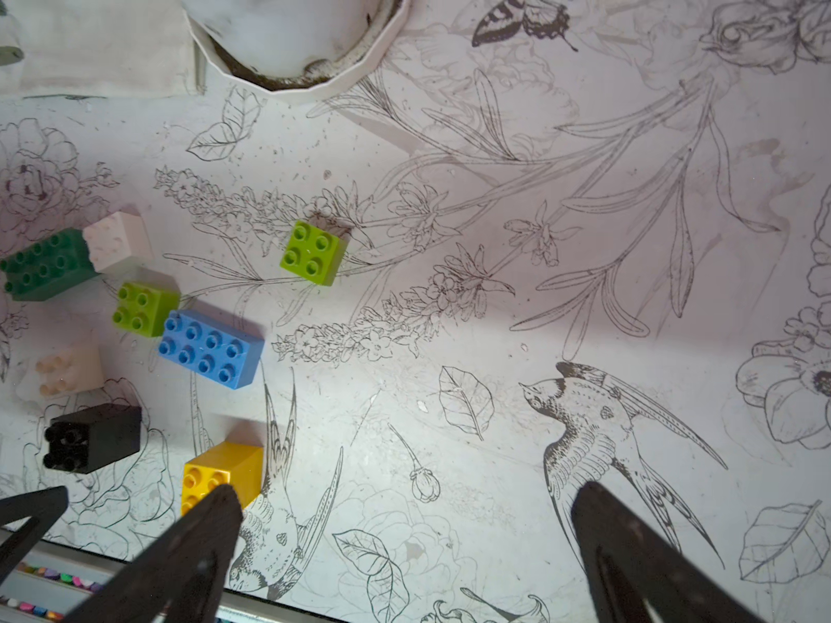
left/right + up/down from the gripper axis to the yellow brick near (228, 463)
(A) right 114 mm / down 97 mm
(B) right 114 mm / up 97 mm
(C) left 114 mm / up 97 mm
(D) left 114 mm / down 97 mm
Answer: (D)
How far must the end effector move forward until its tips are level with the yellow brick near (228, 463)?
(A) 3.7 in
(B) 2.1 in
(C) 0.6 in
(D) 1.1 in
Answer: (A)
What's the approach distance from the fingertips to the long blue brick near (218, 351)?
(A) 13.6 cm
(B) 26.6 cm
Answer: (A)
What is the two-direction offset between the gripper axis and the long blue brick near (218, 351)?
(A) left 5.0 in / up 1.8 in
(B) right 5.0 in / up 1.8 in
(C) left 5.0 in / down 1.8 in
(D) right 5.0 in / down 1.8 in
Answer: (C)
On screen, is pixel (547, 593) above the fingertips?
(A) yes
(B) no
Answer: (B)
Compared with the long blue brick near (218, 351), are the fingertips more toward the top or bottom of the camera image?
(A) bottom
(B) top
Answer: (A)
